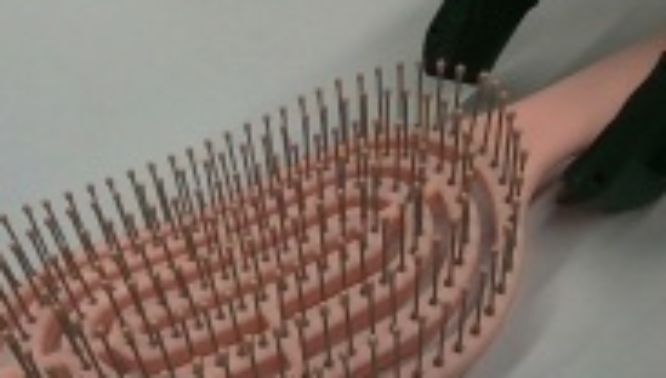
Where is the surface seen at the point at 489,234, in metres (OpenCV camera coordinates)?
(0.033, 0.009, 0.169)

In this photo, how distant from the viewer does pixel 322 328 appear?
0.511 ft

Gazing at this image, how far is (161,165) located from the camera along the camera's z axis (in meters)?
0.217

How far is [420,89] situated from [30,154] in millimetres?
114

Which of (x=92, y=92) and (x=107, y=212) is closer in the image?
(x=107, y=212)

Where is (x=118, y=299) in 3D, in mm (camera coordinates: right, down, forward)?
(-45, 23, 164)

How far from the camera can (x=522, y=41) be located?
24.3cm

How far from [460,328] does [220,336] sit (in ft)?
0.159

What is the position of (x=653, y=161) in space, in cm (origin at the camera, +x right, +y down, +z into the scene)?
(6.9, -0.6, 17.4)

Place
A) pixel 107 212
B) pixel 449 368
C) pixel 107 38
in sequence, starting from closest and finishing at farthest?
pixel 449 368 → pixel 107 212 → pixel 107 38

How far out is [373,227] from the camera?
171 mm

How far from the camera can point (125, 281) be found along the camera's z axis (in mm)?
168

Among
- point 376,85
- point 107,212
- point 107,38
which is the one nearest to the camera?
point 107,212

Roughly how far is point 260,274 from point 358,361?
29 millimetres

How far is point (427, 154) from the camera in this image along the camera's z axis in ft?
0.586

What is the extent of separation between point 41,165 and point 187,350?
0.304 ft

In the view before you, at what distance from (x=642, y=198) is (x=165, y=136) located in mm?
128

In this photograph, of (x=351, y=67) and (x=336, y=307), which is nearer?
(x=336, y=307)

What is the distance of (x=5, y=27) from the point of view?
0.910ft

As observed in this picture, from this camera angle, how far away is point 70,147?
0.742 feet

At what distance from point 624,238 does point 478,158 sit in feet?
0.136

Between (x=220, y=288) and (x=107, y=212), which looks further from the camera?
(x=107, y=212)

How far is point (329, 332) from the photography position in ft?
0.511
